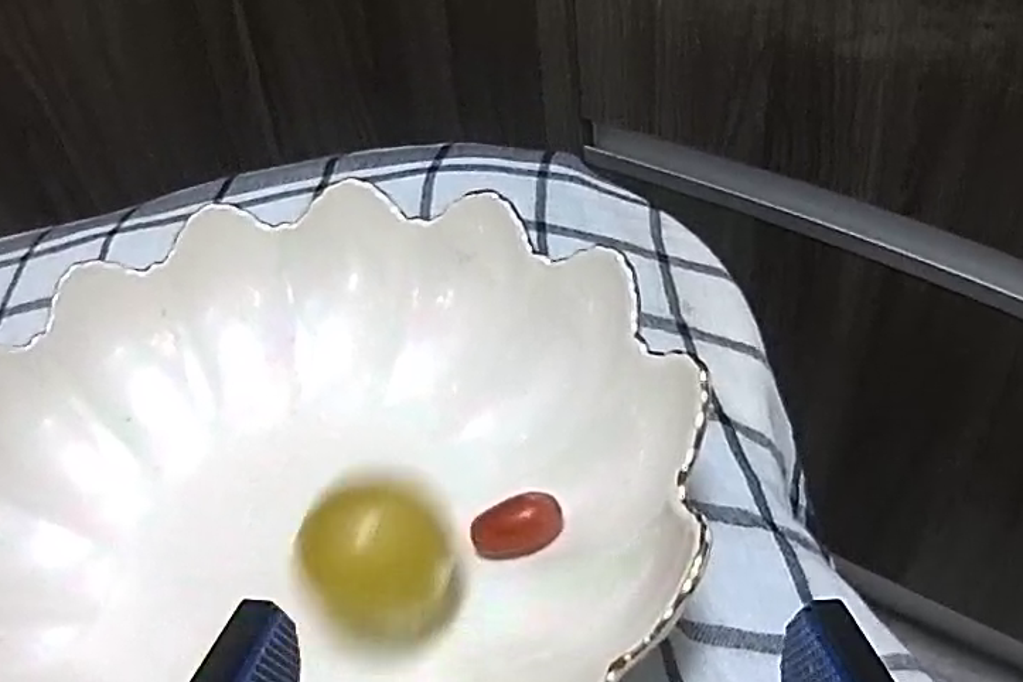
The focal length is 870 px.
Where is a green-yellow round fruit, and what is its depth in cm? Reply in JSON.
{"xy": [378, 551], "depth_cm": 24.2}
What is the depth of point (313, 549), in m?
0.247
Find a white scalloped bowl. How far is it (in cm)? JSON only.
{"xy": [133, 532], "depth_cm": 30.6}
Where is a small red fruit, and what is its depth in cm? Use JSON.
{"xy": [515, 524], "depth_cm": 27.4}
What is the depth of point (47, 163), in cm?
64.5
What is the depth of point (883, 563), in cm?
68.4
